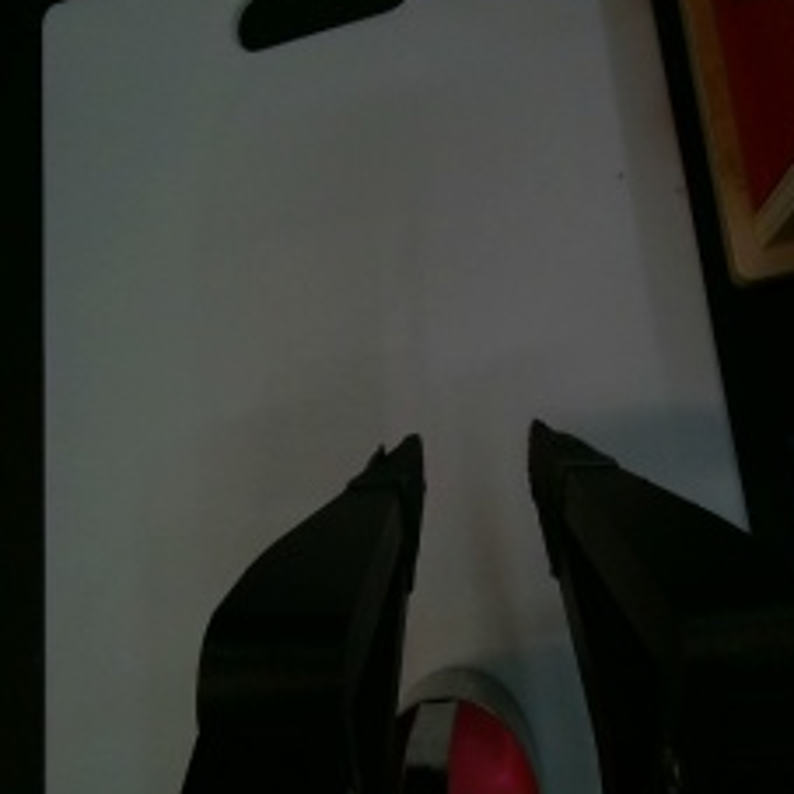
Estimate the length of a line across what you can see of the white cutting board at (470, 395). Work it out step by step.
Physical size ≈ 26.2 cm
Edge pixels: (50, 395), (718, 395)
Apparent size = 718 - 50 = 668 px
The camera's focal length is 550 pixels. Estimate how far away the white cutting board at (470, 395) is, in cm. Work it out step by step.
Distance = focal length * physical size / apparent size = 550 * 26.2 / 668 = 21.6 cm
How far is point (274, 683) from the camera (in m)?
0.070
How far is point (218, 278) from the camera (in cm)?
22.2
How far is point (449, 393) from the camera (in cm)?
20.4
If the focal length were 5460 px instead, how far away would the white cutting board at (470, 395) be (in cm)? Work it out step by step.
Distance = focal length * physical size / apparent size = 5460 * 26.2 / 668 = 214.1 cm
